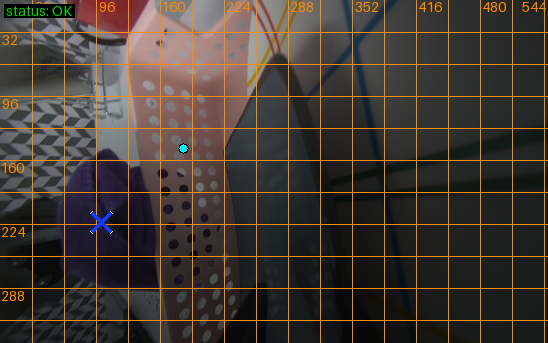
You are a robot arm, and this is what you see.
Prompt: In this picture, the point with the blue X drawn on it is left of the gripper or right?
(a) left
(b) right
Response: a

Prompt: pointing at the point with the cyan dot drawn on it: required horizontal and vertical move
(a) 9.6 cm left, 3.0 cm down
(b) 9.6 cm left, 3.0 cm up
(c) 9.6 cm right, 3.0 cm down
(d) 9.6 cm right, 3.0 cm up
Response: b

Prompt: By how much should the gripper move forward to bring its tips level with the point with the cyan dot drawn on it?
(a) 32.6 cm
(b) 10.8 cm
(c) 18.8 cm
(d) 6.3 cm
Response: b

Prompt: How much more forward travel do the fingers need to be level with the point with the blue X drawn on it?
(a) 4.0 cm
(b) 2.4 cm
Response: a

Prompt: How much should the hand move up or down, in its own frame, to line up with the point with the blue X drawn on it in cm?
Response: 0.5 cm up

